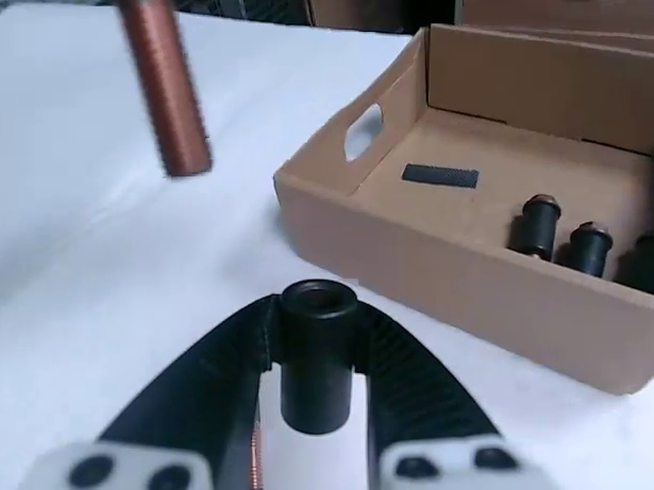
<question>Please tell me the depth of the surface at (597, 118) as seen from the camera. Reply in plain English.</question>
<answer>It's 0.320 meters away.</answer>
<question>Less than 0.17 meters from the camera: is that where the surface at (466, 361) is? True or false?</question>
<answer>False.</answer>
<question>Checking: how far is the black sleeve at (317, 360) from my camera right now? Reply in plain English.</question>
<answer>I'd estimate 0.129 meters.</answer>
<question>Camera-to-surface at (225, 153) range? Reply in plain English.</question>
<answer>It's 0.386 meters away.</answer>
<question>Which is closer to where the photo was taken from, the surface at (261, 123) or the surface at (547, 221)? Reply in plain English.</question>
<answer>Should be the surface at (547, 221).</answer>
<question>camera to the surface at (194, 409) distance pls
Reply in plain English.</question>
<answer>0.091 meters, roughly.</answer>
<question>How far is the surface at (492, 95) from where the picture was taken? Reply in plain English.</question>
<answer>That's 0.353 meters.</answer>
